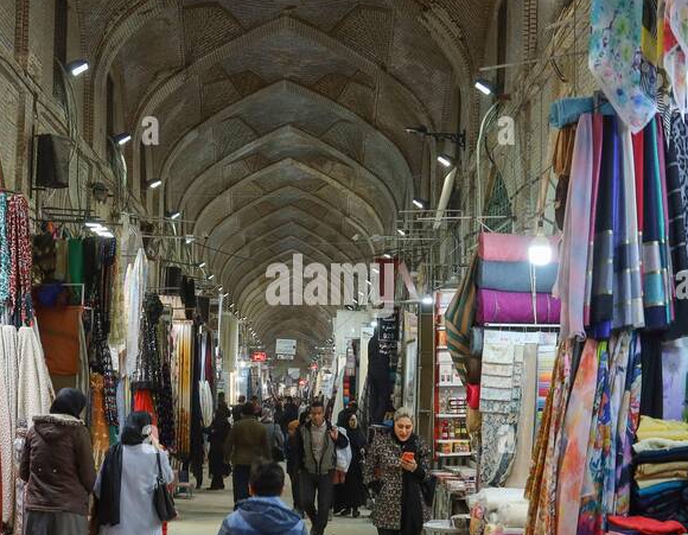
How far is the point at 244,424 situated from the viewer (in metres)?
12.4

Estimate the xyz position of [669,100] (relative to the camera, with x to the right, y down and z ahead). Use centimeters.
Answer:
(124, -63, 451)

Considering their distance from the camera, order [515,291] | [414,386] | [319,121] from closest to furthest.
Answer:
[515,291] → [414,386] → [319,121]

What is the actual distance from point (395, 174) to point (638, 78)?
68.1ft

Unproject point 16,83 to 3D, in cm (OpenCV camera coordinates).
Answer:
(-346, -193, 1239)

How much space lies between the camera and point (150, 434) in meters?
7.35

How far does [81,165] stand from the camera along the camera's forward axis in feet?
54.5

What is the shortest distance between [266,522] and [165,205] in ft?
69.2

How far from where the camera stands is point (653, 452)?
4.16 m

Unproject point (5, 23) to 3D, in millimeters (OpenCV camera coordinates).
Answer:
(-3481, -2500, 12121)

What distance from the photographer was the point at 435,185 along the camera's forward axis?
21.3 meters

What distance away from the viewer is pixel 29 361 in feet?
24.3

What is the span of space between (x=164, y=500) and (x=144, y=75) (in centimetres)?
1386

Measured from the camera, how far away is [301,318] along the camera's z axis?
195 ft

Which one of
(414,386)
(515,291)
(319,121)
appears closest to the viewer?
(515,291)

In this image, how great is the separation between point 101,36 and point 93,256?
24.9 feet

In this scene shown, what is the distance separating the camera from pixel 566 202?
4.66 m

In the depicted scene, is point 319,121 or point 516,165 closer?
point 516,165

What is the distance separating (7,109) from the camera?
1201 centimetres

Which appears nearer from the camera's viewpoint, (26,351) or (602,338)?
(602,338)

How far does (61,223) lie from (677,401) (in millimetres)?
9289

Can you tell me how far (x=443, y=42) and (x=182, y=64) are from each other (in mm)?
5450

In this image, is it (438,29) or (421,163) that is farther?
(421,163)
